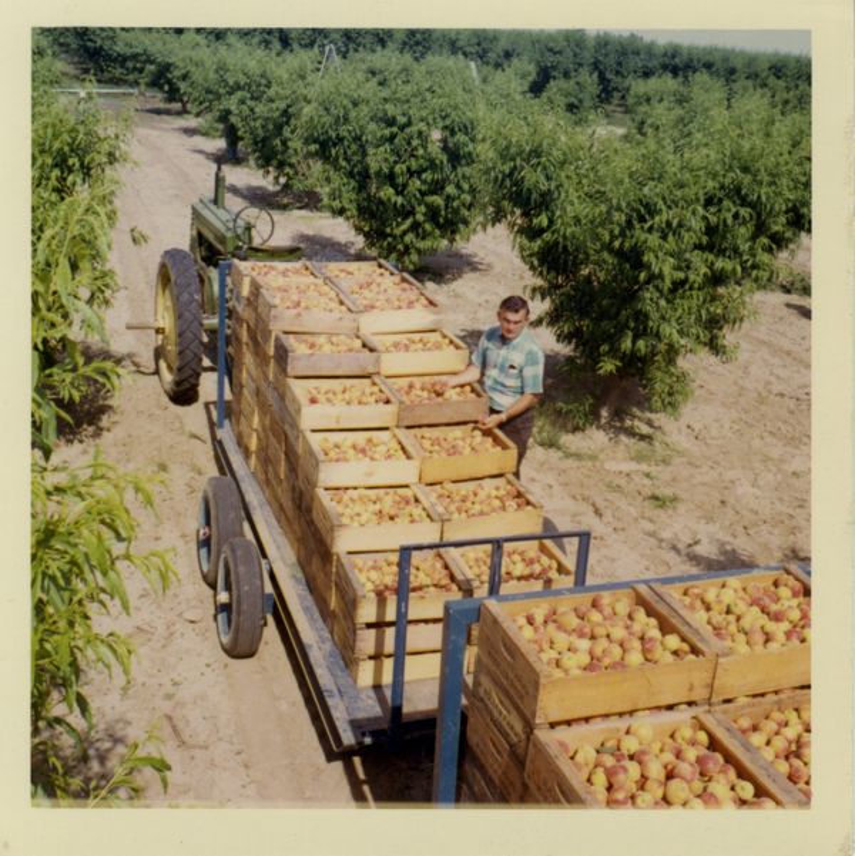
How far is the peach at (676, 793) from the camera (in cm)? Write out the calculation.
Opposite edges: (677, 778), (677, 806)
Real span ≈ 10.9 cm
Span in pixels = 806 − 778 = 28 px
Focal length ≈ 960 px
Distance from the camera = focal length × real span ÷ span in pixels = 960 × 10.9 ÷ 28 = 373.7 cm
